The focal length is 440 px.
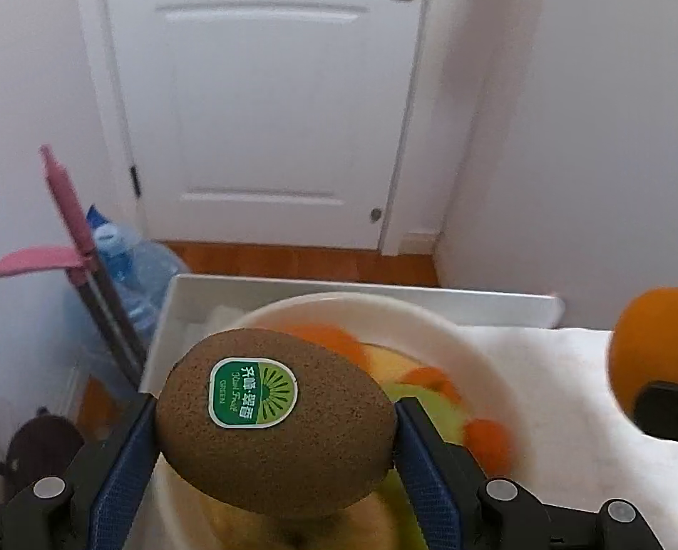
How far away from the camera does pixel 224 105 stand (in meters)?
1.032

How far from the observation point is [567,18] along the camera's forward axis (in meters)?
0.620

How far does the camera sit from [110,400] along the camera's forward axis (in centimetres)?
96.2

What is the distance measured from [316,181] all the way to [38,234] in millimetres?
752

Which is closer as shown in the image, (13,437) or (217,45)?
(13,437)

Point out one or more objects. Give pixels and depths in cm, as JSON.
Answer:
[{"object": "white bowl", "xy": [480, 352], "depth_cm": 24.9}, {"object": "counter", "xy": [602, 496], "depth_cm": 22.7}, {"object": "kiwi", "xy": [277, 432], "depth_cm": 9.4}]

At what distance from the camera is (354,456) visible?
0.099 meters

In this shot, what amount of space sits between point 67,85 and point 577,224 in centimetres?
106.7

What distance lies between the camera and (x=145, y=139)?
107.3 centimetres

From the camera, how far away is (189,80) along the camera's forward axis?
38.08 inches

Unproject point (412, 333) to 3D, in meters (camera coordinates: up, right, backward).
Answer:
(-0.034, 0.045, -0.261)

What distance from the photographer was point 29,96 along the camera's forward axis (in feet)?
2.103

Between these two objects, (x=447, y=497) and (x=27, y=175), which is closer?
(x=447, y=497)

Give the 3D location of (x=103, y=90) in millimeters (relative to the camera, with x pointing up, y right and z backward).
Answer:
(483, -580, -933)

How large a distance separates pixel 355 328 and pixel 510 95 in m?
0.863

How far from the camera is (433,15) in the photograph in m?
0.884

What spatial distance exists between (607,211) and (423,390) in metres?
0.569

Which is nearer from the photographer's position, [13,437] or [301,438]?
[301,438]
